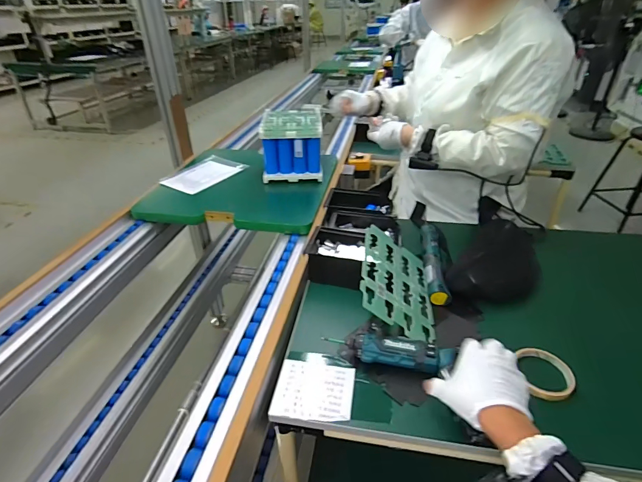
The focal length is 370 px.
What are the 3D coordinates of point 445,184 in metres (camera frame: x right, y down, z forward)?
(0.345, -0.155, 1.011)

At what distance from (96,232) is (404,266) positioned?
2.531ft

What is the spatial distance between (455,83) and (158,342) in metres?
1.11

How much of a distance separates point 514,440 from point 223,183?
0.95 m

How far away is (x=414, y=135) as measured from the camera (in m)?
0.91

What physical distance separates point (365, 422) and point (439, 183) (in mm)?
703

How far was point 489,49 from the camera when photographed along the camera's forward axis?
84.5 cm

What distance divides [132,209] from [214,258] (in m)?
0.52

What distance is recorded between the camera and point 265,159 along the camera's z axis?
42.77 inches

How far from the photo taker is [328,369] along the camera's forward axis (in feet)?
1.96

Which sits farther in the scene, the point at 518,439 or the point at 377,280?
the point at 377,280

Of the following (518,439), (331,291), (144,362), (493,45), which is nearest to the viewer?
(518,439)

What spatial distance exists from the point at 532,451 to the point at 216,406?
15.64 inches

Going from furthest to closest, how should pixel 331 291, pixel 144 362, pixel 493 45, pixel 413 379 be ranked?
pixel 144 362 → pixel 493 45 → pixel 331 291 → pixel 413 379

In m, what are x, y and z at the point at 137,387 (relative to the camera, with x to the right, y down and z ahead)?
(-0.511, 0.406, 1.017)

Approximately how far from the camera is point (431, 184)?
3.380ft

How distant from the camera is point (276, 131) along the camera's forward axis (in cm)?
103.7

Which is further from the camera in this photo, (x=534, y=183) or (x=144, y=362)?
(x=534, y=183)

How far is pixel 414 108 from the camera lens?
103.0 centimetres

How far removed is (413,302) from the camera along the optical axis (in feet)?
2.24

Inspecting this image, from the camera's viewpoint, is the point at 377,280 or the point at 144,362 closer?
the point at 377,280

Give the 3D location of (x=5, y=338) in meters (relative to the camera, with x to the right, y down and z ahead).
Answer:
(-0.566, 0.174, 0.656)

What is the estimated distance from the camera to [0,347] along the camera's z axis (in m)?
0.64
